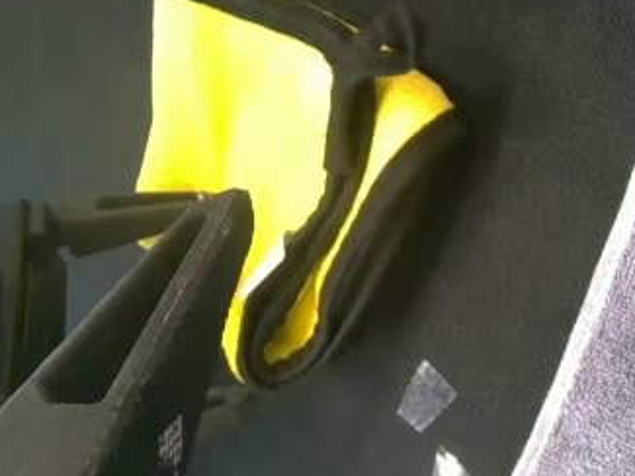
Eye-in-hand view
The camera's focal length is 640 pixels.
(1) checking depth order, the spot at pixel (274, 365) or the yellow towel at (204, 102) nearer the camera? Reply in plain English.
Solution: The nearer one is the spot at pixel (274, 365).
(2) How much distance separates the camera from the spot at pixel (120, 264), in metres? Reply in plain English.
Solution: Roughly 0.422 m from the viewpoint.
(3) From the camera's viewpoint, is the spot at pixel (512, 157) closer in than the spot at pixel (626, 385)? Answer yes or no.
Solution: no
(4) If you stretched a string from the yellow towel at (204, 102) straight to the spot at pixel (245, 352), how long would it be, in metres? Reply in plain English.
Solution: Roughly 0.117 m in a straight line.
